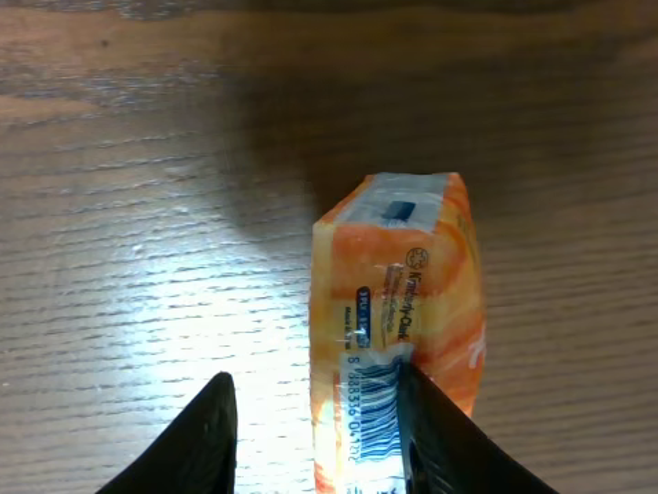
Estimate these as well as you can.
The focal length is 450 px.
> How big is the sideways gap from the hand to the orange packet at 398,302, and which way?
right: 2 cm
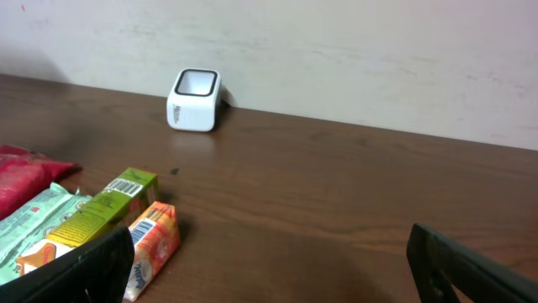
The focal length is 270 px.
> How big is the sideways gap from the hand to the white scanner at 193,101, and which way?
left: 13 cm
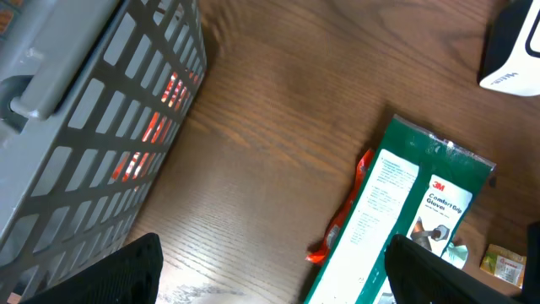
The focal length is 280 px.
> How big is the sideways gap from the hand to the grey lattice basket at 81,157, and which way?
left: 10 cm
